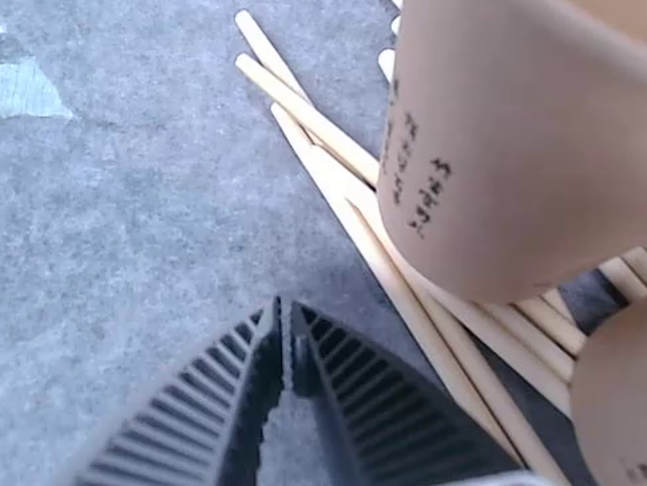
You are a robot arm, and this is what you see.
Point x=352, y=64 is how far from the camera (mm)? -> Close to 171 mm.
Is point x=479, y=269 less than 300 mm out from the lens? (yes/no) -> yes
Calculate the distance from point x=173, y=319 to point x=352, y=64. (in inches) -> Looks like 3.4 in.
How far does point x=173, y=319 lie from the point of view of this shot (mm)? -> 156 mm from the camera.
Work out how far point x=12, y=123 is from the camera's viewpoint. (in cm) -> I'd say 16.9 cm.
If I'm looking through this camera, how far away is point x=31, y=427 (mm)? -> I'd estimate 152 mm.
